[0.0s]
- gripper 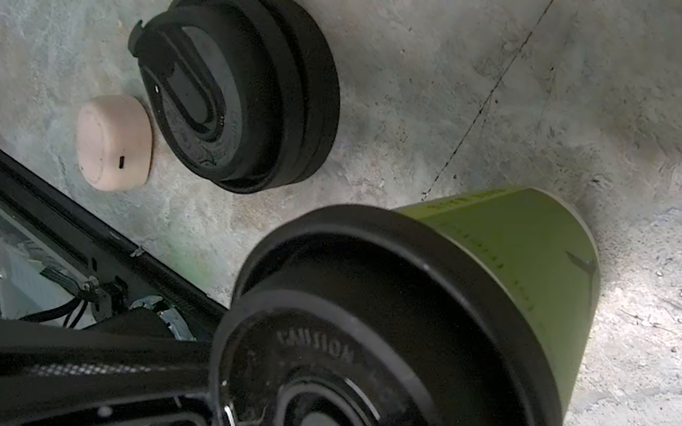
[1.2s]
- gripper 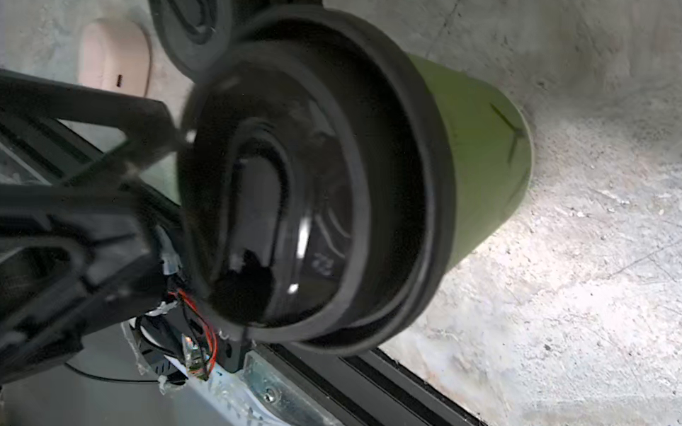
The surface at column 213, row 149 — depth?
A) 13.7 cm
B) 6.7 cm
A)
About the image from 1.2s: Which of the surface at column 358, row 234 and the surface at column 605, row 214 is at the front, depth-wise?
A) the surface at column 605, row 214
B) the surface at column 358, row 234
B)
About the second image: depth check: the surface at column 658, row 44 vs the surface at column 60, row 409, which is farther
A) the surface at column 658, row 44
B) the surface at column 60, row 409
B)
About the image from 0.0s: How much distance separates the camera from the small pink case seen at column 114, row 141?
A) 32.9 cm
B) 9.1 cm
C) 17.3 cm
A)
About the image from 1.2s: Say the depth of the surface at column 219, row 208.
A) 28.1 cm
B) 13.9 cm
B)
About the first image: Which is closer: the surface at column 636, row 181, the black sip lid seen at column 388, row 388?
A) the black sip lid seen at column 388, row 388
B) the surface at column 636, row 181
A)
